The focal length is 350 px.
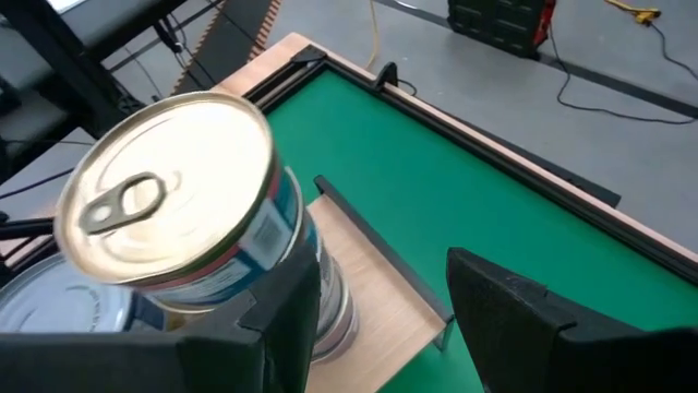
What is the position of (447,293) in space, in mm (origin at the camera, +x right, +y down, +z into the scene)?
(128, 130, 487)

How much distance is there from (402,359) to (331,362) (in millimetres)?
66

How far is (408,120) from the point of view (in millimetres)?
664

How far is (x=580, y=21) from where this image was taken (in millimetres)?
2086

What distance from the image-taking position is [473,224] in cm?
53.3

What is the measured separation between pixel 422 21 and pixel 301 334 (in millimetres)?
2606

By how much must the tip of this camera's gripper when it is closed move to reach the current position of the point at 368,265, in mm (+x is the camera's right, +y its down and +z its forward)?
(3, 50, 255)

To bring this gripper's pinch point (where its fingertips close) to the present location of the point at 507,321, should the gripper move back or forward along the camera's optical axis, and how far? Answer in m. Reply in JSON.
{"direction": "back", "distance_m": 0.037}

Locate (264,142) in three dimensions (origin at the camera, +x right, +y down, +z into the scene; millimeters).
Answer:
(-34, -21, 135)

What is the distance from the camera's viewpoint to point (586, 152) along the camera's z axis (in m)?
1.595

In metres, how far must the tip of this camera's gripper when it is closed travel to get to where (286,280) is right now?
0.039

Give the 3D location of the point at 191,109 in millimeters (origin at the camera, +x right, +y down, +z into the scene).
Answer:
(-71, -39, 153)

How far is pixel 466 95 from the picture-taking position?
190.9 cm

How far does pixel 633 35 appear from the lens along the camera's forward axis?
6.400 ft

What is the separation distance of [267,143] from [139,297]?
0.121 metres

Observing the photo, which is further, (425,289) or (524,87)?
(524,87)

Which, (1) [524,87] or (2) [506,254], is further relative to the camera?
(1) [524,87]

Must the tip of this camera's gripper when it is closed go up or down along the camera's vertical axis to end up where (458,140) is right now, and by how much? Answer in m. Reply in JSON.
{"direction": "up", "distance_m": 0.118}

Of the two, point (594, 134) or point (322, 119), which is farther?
point (594, 134)

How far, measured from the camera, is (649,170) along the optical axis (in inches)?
58.54

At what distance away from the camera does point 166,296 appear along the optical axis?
5.26 inches

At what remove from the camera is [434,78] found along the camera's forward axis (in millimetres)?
2024

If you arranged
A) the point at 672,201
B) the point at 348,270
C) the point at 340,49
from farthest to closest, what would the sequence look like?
the point at 340,49 → the point at 672,201 → the point at 348,270

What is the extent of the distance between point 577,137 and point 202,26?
261.7cm

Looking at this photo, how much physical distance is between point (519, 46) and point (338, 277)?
7.011 ft

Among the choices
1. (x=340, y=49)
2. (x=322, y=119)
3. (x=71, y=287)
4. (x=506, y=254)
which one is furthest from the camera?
(x=340, y=49)

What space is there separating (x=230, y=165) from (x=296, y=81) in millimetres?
685
